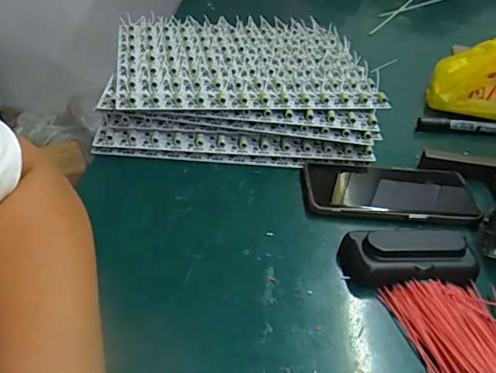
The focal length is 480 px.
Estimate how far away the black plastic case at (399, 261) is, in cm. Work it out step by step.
Opposite edges: (337, 263), (474, 255)
Physical span ≈ 11.1 cm
Apparent span = sqrt((474 - 337)^2 + (263 - 255)^2) = 137 px
Depth = focal length * physical span / apparent span = 480 * 11.1 / 137 = 38.9 cm
